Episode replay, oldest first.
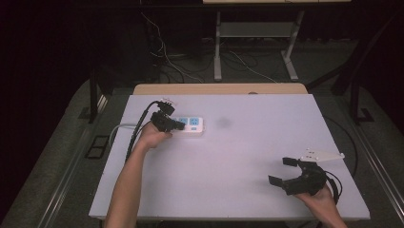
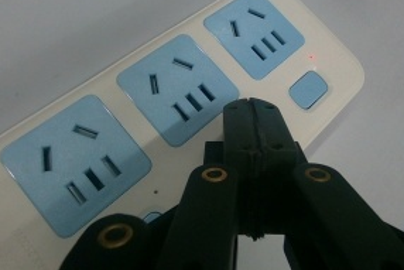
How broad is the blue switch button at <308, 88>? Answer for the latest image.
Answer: The blue switch button at <308, 88>: about 1 cm.
